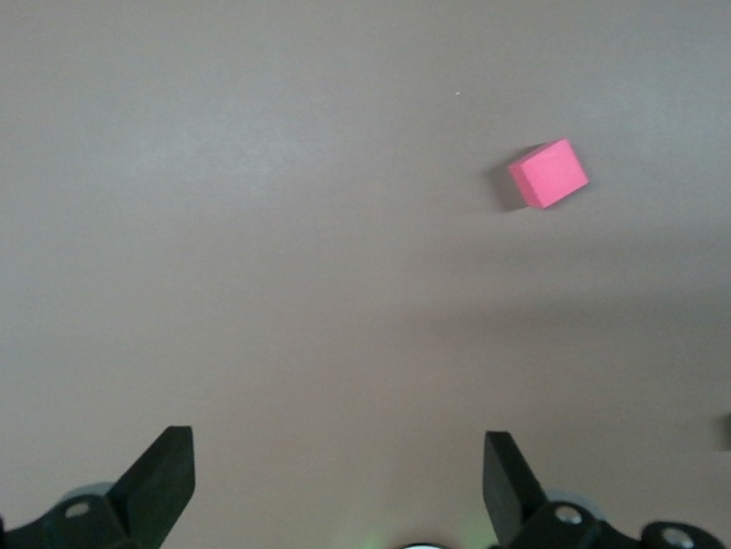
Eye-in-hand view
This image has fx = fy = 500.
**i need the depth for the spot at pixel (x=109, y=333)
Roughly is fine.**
Approximately 69 cm

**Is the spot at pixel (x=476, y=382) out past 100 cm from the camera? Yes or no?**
No

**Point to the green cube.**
Not visible

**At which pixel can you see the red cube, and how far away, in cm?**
(x=547, y=172), 57 cm

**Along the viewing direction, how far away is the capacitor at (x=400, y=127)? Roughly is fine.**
Not visible

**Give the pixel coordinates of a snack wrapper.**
Not in frame

